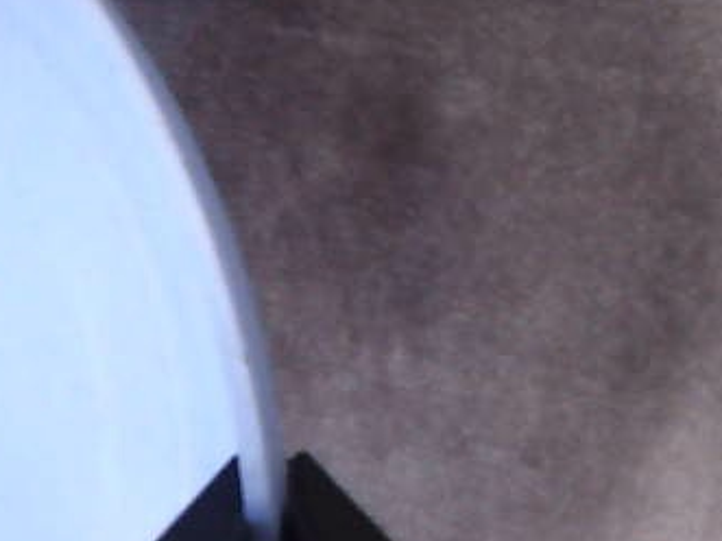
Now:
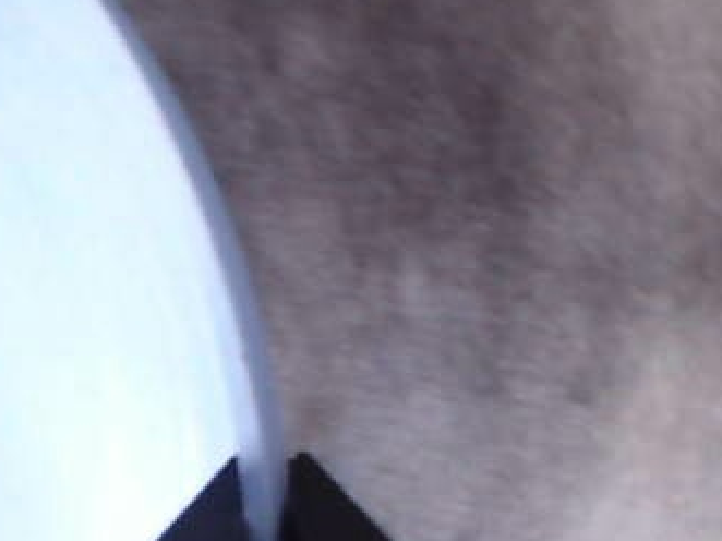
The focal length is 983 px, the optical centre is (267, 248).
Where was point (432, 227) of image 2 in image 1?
[418, 314]
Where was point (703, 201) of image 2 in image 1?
[636, 307]
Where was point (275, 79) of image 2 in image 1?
[297, 183]
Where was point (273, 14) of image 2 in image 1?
[301, 131]
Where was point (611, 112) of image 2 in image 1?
[569, 232]
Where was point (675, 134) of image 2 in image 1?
[617, 253]
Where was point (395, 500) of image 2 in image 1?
out of view
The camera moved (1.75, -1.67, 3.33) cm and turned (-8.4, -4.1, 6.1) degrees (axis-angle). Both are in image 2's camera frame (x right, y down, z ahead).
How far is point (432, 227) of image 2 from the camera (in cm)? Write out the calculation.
In image 1: (418, 314)
Lens distortion: small
With the camera's turn undone = (418, 314) rotated by (8.4, 4.1, -6.1) degrees = (490, 149)
Disparity in y = 149 - 227 = -78 px
Pixels from centre = 149 - 248 = -99 px
Depth = (focal length * move down - pixels from centre * move ahead) / disparity = (983 * (-1.67) - (-99) * 3.33) / (-78) = (-1641.61 - (-329.67)) / (-78) = -1311.94 / (-78) = 16.8 cm
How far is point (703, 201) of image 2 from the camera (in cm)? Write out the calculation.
In image 1: (636, 307)
Lens distortion: small
With the camera's turn undone = (636, 307) rotated by (8.4, 4.1, -6.1) degrees = (717, 118)
Disparity in y = 118 - 201 = -83 px
Pixels from centre = 118 - 248 = -130 px
Depth = (focal length * move down - pixels from centre * move ahead) / disparity = (983 * (-1.67) - (-130) * 3.33) / (-83) = (-1641.61 - (-432.9)) / (-83) = -1208.71 / (-83) = 14.6 cm
